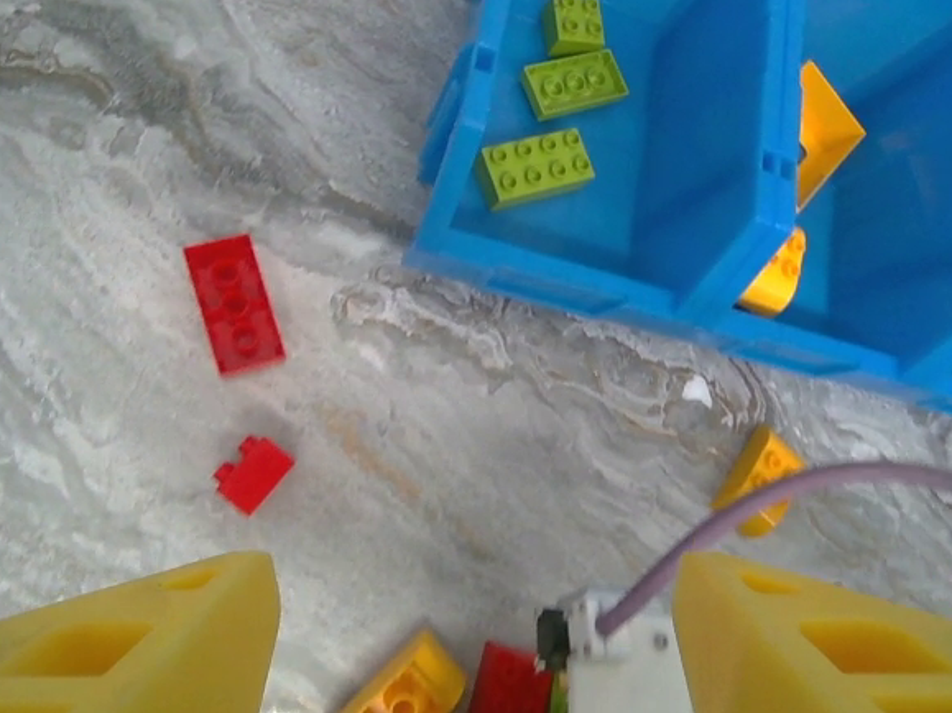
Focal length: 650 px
Along the gripper's forward direction, how far do the fingertips have left to the green brick located at (566, 86)? ~35.5 centimetres.
Q: fingertip offset to the lime green lego located at (533, 168) in gripper frame? 3.3 centimetres to the right / 0.6 centimetres up / 30.2 centimetres forward.
Would a 29 centimetres advance of the TCP along its approach vector fall short of the small glossy lime-green plastic brick located at (574, 25)? (Y/N) Y.
